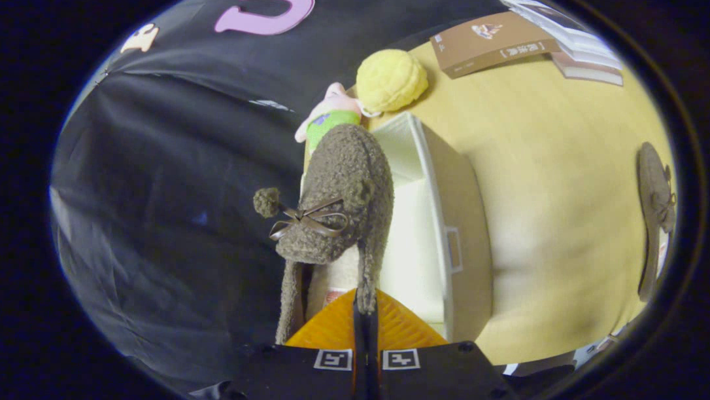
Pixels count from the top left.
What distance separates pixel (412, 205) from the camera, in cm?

34.4 cm

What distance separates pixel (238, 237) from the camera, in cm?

67.3 cm

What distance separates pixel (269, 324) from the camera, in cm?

60.5 cm

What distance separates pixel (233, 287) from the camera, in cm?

58.0 cm

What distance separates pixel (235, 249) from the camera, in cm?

64.9 cm

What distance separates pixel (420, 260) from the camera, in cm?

31.0 cm

